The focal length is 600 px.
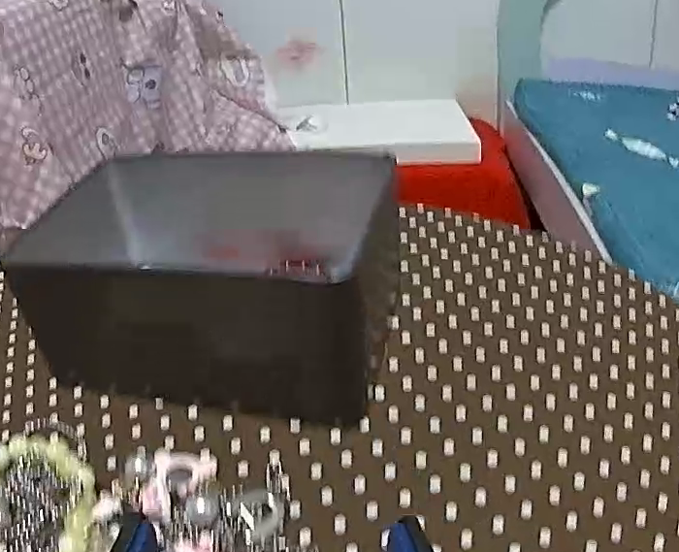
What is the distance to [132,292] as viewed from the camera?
20.0cm

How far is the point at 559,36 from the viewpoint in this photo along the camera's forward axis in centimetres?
133.7

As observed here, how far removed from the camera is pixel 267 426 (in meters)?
0.22

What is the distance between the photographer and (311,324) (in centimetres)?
19.0

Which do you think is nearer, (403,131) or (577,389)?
(577,389)

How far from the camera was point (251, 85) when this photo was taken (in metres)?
1.20

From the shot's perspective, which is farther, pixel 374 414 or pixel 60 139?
pixel 60 139

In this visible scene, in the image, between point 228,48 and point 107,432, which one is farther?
point 228,48

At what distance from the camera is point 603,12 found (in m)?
1.29

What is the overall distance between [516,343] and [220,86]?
1.06 m

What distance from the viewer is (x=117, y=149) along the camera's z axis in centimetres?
97.0

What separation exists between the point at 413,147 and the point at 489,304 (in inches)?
39.27

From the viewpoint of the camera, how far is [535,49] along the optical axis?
4.439ft

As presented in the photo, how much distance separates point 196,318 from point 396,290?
0.10 metres

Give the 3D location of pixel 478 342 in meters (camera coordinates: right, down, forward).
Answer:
(0.060, 0.027, 0.252)

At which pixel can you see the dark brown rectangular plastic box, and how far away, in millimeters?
(213, 321), 199 millimeters

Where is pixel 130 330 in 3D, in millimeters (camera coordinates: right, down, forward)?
(-77, 19, 212)

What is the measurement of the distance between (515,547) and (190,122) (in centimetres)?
108.3
